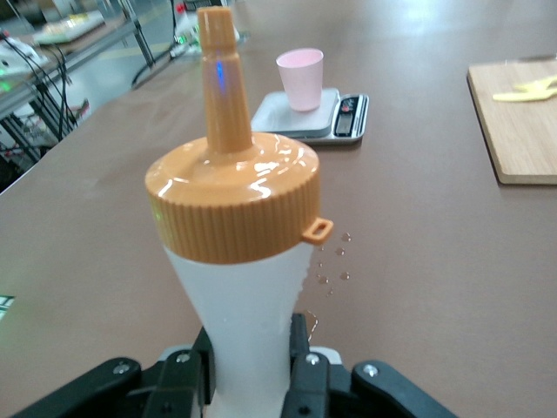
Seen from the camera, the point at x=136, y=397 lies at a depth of 4 inches.
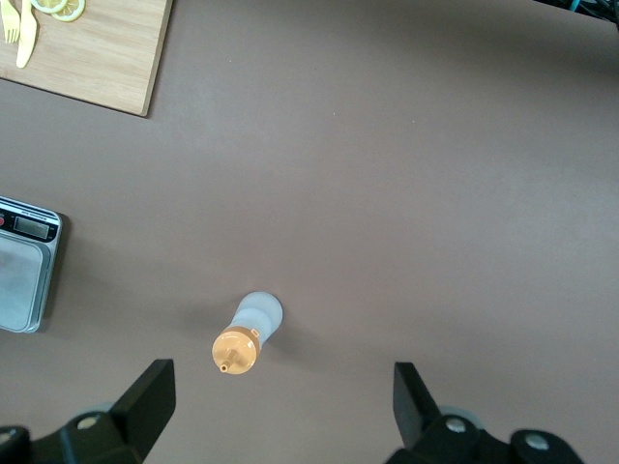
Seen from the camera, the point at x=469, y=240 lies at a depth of 22 inches.
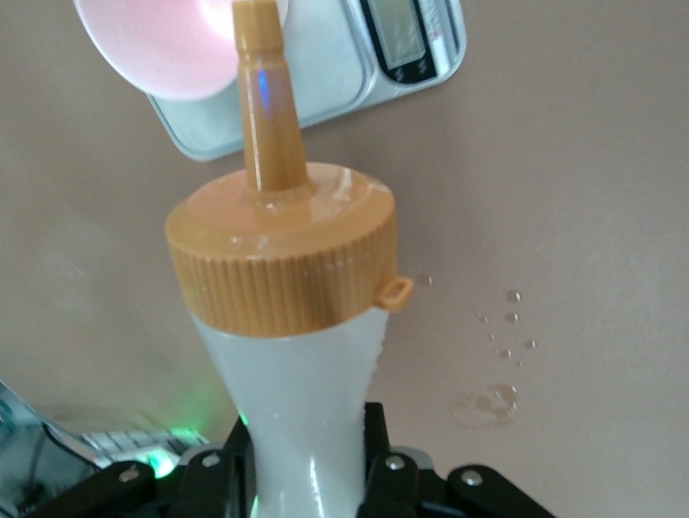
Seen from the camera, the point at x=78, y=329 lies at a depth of 20 inches.
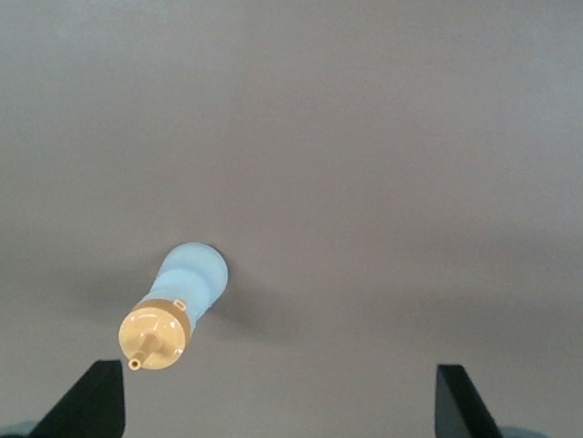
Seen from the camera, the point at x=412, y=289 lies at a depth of 23 inches.
